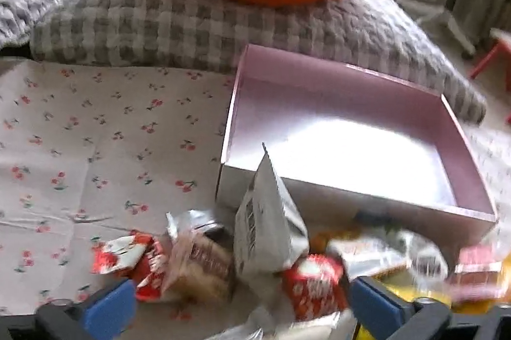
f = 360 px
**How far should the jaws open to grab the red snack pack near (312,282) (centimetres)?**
3.6 cm

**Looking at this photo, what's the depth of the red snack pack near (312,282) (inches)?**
8.2 in

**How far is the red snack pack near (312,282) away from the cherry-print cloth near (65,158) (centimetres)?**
23.3 cm

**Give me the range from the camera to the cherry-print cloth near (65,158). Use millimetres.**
296 mm

